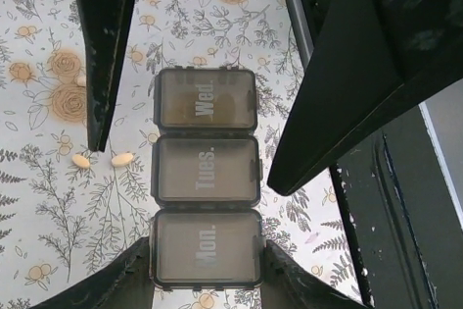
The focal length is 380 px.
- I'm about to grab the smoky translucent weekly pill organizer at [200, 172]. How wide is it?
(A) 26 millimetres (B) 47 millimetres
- A
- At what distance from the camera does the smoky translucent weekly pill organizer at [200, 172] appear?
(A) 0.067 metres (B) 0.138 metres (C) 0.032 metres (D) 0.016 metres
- B
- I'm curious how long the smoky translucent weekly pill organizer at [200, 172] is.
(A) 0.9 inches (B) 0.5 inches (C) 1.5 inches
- C
